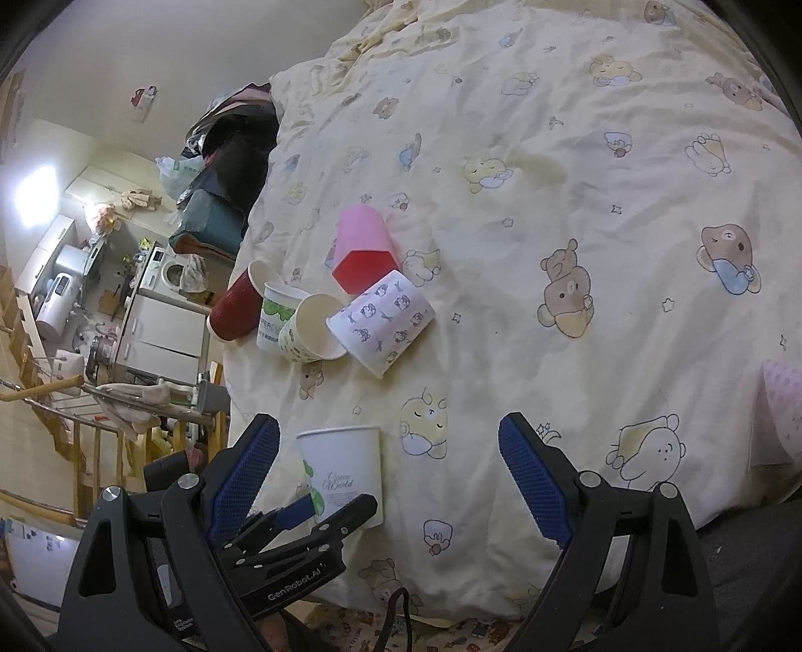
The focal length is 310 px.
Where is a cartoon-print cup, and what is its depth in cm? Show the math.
Position in the image: (391, 313)
Endpoints: (350, 352), (414, 285)
Size in pixels = √((414 - 350)² + (352 - 285)²) = 93 px
Real size ≈ 7.2 cm
Depth = focal length · real size / size in pixels = 310 · 7.2 / 93 = 24.0 cm
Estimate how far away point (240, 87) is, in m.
1.021
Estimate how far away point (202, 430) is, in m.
1.919
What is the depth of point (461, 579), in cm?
16.9
